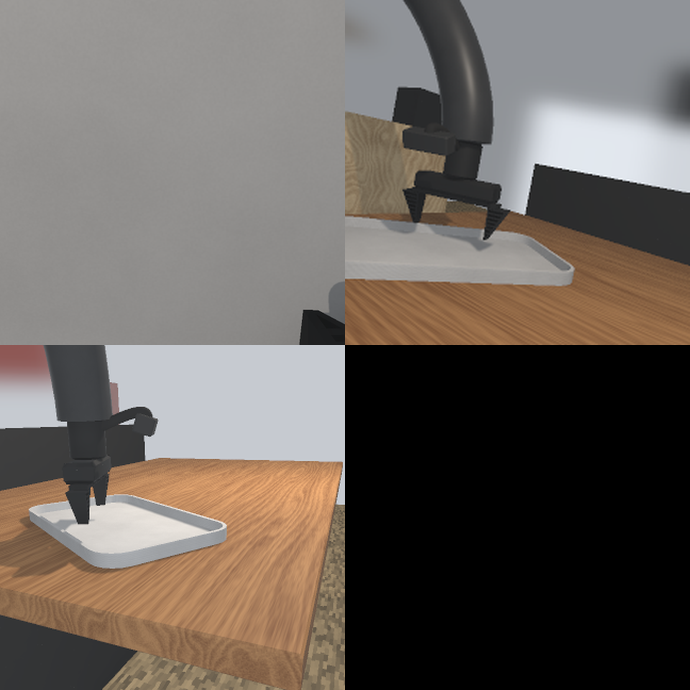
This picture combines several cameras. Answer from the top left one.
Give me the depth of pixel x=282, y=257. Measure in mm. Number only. 145
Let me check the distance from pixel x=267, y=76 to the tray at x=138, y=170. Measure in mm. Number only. 40
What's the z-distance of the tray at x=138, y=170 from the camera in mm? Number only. 135
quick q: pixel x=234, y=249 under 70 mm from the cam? No.
